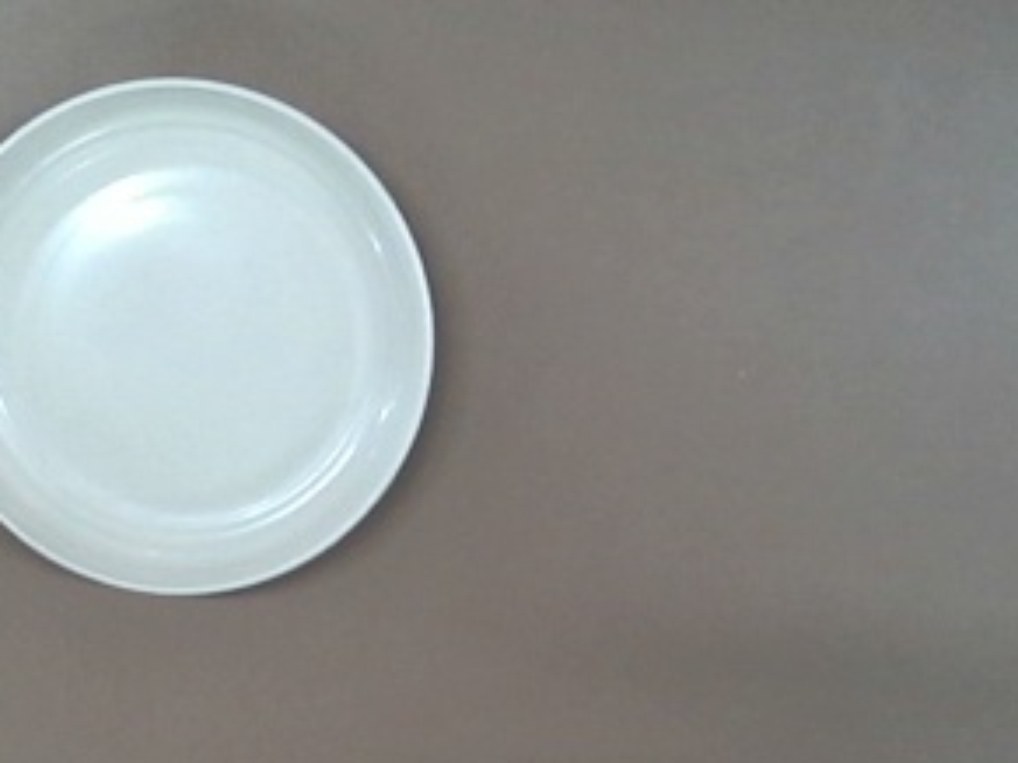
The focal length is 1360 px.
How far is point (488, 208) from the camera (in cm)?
53.9
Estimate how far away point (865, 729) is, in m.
0.573
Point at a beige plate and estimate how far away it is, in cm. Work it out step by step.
Position in the image: (176, 334)
Opposite edges: (176, 78), (176, 596)
Apparent size = 596 - 78 = 518 px
Real size ~ 20.1 cm
Depth = focal length * real size / apparent size = 1360 * 20.1 / 518 = 52.8 cm
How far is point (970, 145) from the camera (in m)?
0.534
